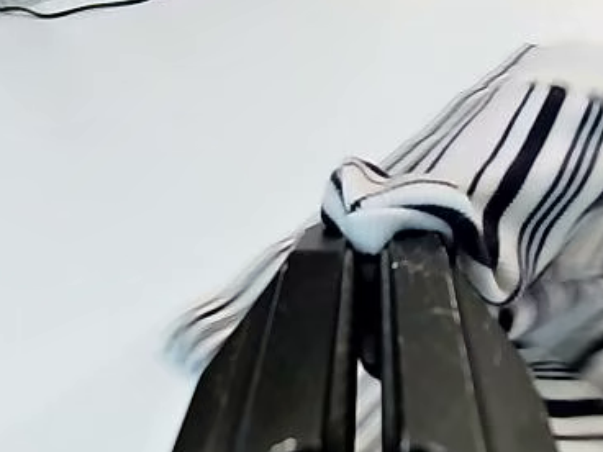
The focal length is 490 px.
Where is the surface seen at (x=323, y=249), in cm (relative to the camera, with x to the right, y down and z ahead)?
(0.4, 0.4, 7.9)

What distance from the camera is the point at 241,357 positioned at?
65 mm

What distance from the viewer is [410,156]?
0.28 meters

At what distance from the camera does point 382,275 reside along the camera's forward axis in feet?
0.24

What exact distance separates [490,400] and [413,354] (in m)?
0.01

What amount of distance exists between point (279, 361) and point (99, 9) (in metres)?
0.59

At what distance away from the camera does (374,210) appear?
79 mm

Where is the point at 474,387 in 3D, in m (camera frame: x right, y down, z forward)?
(0.020, 0.019, 0.056)

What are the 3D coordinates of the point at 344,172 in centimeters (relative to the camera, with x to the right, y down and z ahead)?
(0.8, -0.9, 8.7)

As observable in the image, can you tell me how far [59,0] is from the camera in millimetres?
575

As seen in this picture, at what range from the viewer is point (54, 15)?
21.73 inches

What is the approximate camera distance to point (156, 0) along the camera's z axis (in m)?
0.55

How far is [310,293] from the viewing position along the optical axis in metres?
0.07

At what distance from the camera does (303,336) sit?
6.5 centimetres
